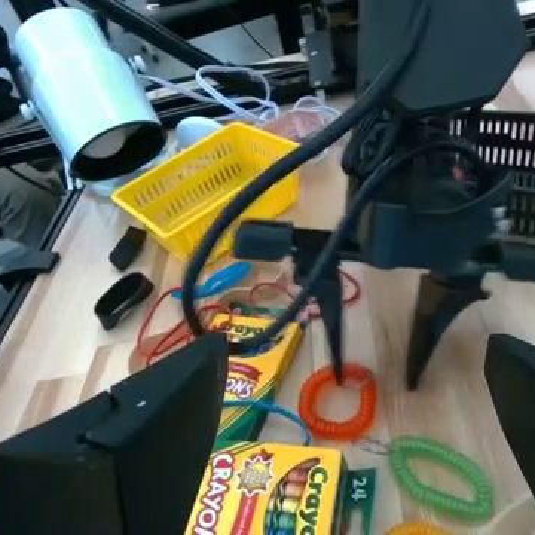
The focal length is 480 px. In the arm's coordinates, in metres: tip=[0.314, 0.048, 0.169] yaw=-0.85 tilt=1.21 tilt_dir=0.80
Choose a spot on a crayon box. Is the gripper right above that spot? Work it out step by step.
Crayon box: at (271, 485)
Spot straight below the gripper: below the image
Gap right in the image ≈ -0.066 m
Gap up in the image ≈ 0.046 m
Image right, in the arm's axes = (cos(yaw), sin(yaw)) = (cos(-0.85), sin(-0.85)) = (0.660, -0.751)
Image up, in the arm's axes = (-sin(yaw), cos(yaw)) = (0.751, 0.660)
Move = gap right · image right + gap up · image up = -0.066 · (0.660, -0.751) + 0.046 · (0.751, 0.660) = (-0.009, 0.080) m
Goal = tip + move = (0.314, 0.048) + (-0.009, 0.080) = (0.305, 0.128) m
Distance to move = √((-0.009)² + 0.080²) = 0.081 m
Lined up (within 0.02 m)? 0.081 ≥ 0.02, so no
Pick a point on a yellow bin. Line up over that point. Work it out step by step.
Yellow bin: at (174, 198)
Spot straight below the gripper: below the image
Gap right in the image ≈ -0.188 m
Gap up in the image ≈ 0.354 m
Image right, in the arm's axes = (cos(yaw), sin(yaw)) = (cos(-0.85), sin(-0.85)) = (0.660, -0.751)
Image up, in the arm's axes = (-sin(yaw), cos(yaw)) = (0.751, 0.660)
Move = gap right · image right + gap up · image up = -0.188 · (0.660, -0.751) + 0.354 · (0.751, 0.660) = (0.142, 0.375) m
Goal = tip + move = (0.314, 0.048) + (0.142, 0.375) = (0.456, 0.423) m
Distance to move = √(0.142² + 0.375²) = 0.401 m
Lined up before the move (within 0.02 m)? 0.401 ≥ 0.02, so no
